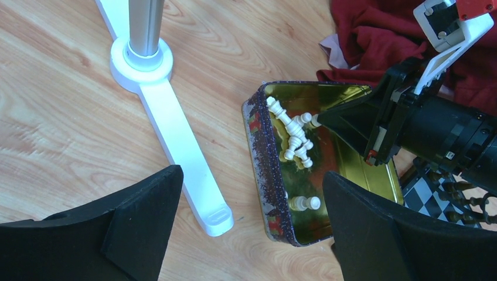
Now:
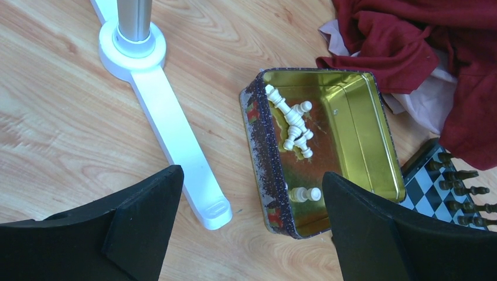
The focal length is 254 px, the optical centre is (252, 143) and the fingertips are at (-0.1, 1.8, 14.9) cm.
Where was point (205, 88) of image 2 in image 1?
[209, 99]
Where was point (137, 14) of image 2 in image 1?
[147, 31]
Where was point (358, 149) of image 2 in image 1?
[358, 160]
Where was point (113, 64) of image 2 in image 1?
[123, 77]
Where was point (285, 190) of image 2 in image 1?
[285, 198]
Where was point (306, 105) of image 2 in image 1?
[306, 117]
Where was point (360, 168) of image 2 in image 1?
[359, 178]
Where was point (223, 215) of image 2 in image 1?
[224, 222]
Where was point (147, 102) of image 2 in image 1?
[154, 113]
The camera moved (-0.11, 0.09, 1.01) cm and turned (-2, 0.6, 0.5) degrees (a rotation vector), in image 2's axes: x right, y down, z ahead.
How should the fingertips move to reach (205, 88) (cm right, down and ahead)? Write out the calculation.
Same point in image 1: (209, 99)
Lens distortion: small
Corrected for the turn = (209, 99) rotated by (2, -0.6, -0.5) degrees = (206, 90)
Disparity in y = 90 - 88 = 2 px, too small to triangulate
Depth by eye ≈ 28.0 cm
Right of the camera = (x - centre x) × depth / focal length = (205 - 252) × 28.0 / 254 = -5.2 cm
Down from the camera = (y - centre y) × depth / focal length = (88 - 143) × 28.0 / 254 = -6.1 cm
From the fingertips = (right, down, depth) - fingertips = (-5.2, -6.1, 28.0) - (-0.1, 1.8, 14.9) = (-5.1, -7.9, 13.1) cm
Would closing now pinch that exact spot? no
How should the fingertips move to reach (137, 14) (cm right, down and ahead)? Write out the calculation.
Same point in image 1: (147, 31)
Lens distortion: small
Corrected for the turn = (147, 31) rotated by (2, -0.6, -0.5) degrees = (141, 21)
Disparity in y = 21 - 14 = 7 px, too small to triangulate
Depth by eye ≈ 18.4 cm
Right of the camera ≈ -8.5 cm
Down from the camera ≈ -9.4 cm
From the fingertips = (right, down, depth) - fingertips = (-8.5, -9.4, 18.4) - (-0.1, 1.8, 14.9) = (-8.4, -11.2, 3.5) cm
Would closing now pinch that exact spot? no
